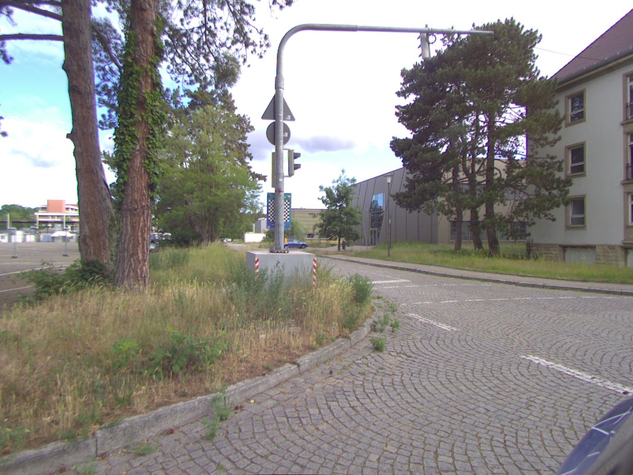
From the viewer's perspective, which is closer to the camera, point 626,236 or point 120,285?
point 120,285

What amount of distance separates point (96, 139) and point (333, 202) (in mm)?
30488

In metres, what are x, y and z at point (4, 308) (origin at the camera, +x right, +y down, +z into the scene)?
(-5.79, 1.27, 6.90)

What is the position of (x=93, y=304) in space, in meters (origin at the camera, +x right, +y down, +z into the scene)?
(-3.95, 1.15, 6.70)

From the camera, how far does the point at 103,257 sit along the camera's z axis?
8512mm

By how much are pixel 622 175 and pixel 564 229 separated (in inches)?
199

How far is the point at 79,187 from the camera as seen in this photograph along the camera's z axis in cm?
827

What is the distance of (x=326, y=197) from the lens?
38322 mm

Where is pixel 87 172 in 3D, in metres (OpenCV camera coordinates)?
(-4.94, -1.34, 8.11)

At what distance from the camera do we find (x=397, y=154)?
1305 inches

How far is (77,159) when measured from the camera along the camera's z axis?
8030 millimetres

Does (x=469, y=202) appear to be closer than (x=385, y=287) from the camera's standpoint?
No

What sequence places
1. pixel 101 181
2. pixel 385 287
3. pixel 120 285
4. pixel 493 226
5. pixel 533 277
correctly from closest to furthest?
pixel 120 285, pixel 101 181, pixel 385 287, pixel 533 277, pixel 493 226

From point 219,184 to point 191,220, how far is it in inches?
190

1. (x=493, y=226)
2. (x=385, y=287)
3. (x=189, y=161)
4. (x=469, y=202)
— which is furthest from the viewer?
(x=189, y=161)

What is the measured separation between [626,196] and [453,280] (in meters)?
18.0

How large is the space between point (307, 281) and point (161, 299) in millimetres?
2951

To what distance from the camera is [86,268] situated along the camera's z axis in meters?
8.15

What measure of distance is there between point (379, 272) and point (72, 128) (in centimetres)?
1214

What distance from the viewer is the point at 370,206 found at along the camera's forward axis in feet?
197

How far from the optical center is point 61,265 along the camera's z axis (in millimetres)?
7699

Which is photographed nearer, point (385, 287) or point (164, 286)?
point (164, 286)

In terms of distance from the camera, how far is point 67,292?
7482 millimetres
